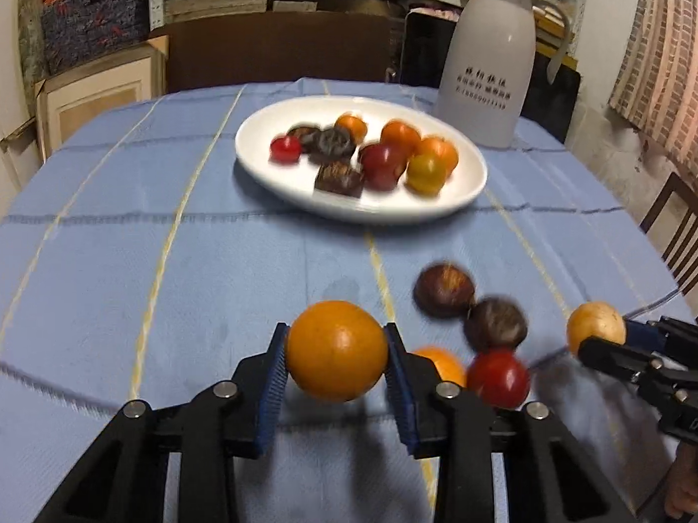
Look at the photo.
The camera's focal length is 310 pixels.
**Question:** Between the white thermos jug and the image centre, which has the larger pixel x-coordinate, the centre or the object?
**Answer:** the object

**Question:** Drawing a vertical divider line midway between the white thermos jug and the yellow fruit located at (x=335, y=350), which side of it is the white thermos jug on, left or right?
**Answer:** right

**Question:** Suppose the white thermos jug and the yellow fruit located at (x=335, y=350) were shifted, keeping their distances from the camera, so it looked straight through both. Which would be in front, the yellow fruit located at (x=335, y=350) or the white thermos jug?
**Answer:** the yellow fruit

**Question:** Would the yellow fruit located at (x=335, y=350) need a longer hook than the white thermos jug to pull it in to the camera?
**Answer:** no

